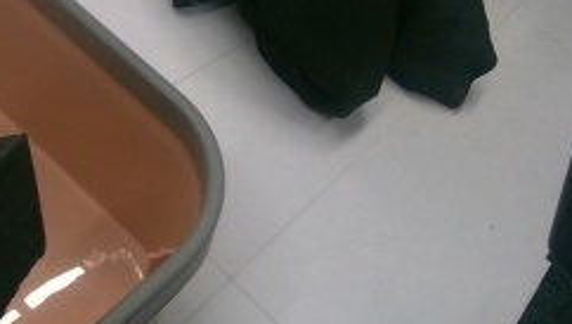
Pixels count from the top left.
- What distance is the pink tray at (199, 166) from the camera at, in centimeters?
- Close to 13.9 centimeters.
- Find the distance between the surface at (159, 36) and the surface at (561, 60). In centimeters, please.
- Around 27.6 centimeters, point to point.
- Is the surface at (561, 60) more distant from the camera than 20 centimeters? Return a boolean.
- True
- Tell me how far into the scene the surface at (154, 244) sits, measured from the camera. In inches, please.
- Approximately 7.7 inches.
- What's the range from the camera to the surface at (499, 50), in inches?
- Depth: 14.0 inches.
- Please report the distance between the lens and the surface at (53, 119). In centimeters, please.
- Approximately 19.2 centimeters.
